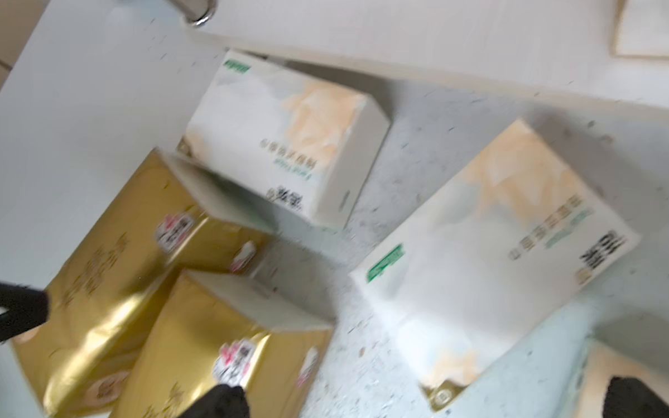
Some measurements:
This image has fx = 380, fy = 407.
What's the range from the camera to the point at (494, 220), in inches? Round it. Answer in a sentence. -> In camera coordinates, the point at (494, 220) has a depth of 8in.
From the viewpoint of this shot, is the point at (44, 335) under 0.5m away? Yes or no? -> yes
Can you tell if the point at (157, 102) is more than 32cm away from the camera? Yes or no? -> yes
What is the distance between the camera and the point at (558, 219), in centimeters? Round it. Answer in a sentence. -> Looking through the camera, the point at (558, 219) is about 18cm away.
